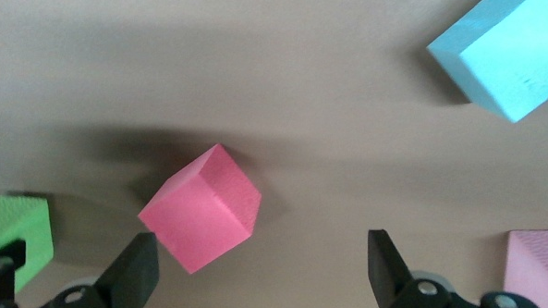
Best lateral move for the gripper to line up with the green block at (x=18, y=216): left.
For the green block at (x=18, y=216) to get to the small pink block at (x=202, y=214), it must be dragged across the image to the right.
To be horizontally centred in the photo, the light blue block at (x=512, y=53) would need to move left.
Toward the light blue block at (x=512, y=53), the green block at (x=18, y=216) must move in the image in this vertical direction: up.
